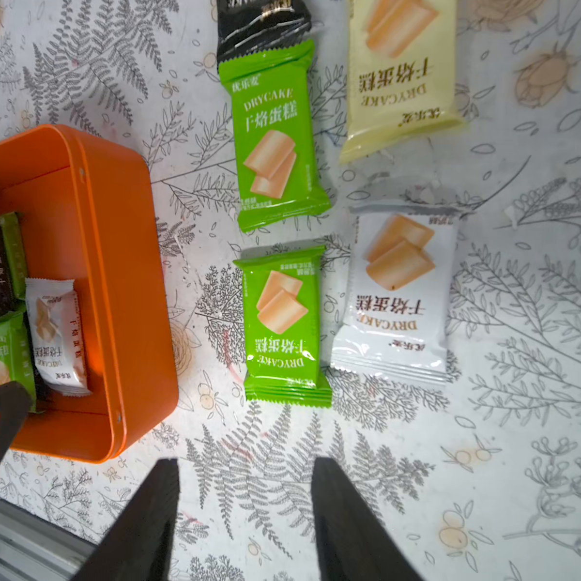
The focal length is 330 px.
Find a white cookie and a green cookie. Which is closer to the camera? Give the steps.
White cookie: pixel (395, 292), depth ~ 15.5 cm
Green cookie: pixel (285, 322), depth ~ 17.8 cm
Depths: 15.5 < 17.8
Closer to the camera: white cookie
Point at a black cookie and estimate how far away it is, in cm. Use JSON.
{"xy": [262, 25], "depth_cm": 16.6}
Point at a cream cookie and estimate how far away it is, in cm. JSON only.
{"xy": [400, 75], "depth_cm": 14.5}
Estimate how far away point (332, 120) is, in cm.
17.1
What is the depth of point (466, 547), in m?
0.169
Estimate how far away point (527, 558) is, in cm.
15.9
